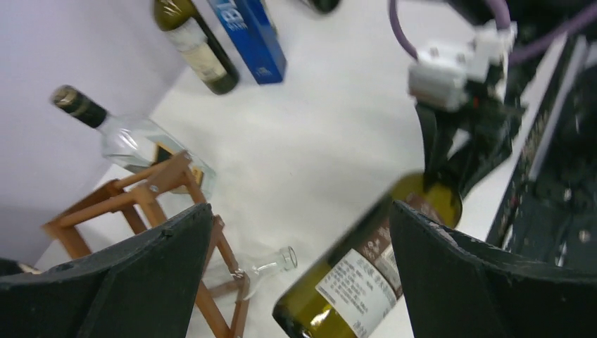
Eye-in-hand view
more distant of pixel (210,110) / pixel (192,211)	Pixel (210,110).
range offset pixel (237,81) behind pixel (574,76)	183mm.
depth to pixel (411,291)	117mm.
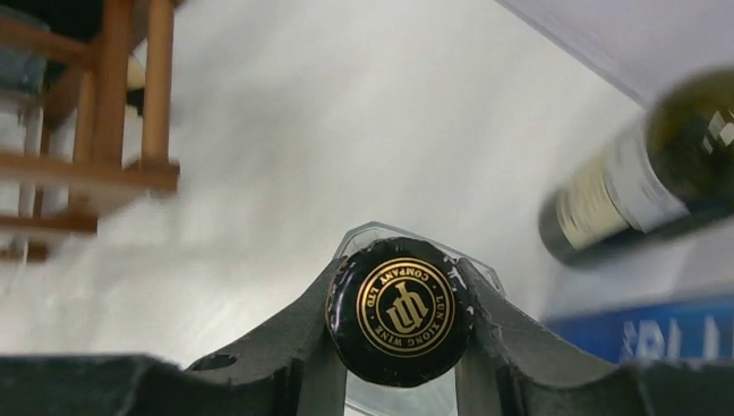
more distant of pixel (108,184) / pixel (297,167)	Pixel (297,167).
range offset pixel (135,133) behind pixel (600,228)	127mm.
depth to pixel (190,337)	384mm.
